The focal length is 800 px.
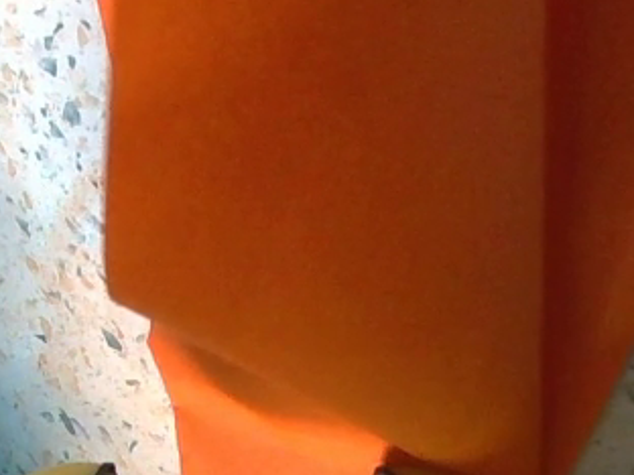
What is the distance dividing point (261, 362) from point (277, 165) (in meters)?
0.025

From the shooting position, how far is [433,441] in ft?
0.282

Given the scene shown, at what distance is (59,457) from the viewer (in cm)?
14.3

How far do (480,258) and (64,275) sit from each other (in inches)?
2.80

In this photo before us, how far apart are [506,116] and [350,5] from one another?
0.017m

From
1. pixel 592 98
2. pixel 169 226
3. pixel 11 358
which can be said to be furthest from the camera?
pixel 11 358

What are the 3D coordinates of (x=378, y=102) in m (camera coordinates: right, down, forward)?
(0.006, -0.013, 0.075)

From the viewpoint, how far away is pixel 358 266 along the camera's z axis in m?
0.083

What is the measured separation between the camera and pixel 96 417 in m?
0.130

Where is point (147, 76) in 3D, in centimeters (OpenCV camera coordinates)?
(-2.0, -1.9, 9.1)

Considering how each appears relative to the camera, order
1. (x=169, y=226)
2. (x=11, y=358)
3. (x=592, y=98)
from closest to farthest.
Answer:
(x=592, y=98) < (x=169, y=226) < (x=11, y=358)

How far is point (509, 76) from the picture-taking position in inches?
2.69

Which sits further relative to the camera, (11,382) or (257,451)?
(11,382)

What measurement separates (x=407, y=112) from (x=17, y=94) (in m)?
0.066

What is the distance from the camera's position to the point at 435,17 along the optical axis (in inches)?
2.73

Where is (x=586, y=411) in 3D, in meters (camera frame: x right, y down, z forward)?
(0.024, 0.016, 0.076)

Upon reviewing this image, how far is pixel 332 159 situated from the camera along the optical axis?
0.263 feet

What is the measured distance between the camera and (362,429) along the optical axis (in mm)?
92

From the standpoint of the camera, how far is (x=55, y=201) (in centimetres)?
11.5

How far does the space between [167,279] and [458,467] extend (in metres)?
0.041

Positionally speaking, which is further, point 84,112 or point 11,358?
point 11,358

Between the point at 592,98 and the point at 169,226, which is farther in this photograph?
the point at 169,226
